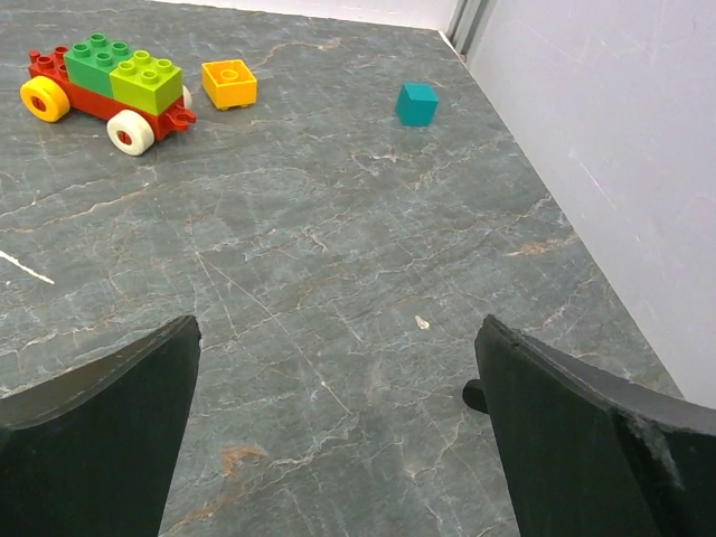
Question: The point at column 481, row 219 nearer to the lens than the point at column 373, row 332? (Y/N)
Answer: N

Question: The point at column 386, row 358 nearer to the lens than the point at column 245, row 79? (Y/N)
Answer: Y

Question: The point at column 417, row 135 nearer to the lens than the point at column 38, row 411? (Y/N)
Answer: N

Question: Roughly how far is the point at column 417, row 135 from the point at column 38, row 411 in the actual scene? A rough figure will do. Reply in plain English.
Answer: Somewhere around 14 inches.

